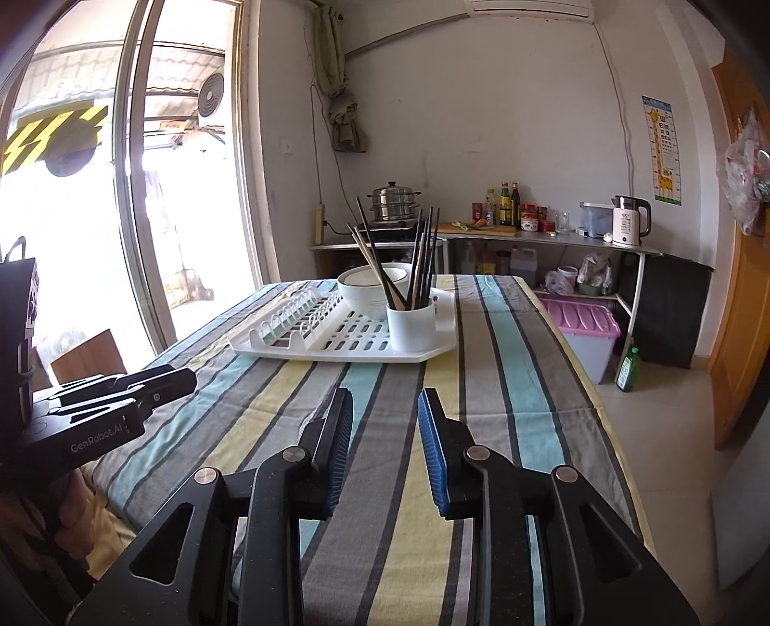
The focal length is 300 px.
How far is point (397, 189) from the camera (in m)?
1.468
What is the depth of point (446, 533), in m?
0.174
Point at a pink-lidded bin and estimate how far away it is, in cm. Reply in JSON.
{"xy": [589, 327], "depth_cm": 117.1}
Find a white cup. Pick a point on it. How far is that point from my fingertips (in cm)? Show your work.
Where the fingertips would meet: at (385, 405), depth: about 12.9 cm
White cup: at (413, 329), depth: about 39.0 cm
Forward = object depth - fingertip depth = 39.0 - 12.9 = 26.1 cm
Right of the fingertips: about 3.9 cm
Down from the fingertips: about -2.9 cm
Distance = sqrt(forward^2 + right^2 + down^2) = sqrt(26.1^2 + 3.9^2 + (-2.9)^2) = 26.5 cm
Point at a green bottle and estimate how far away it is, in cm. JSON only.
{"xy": [629, 370], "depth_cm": 108.5}
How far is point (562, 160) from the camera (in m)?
1.267
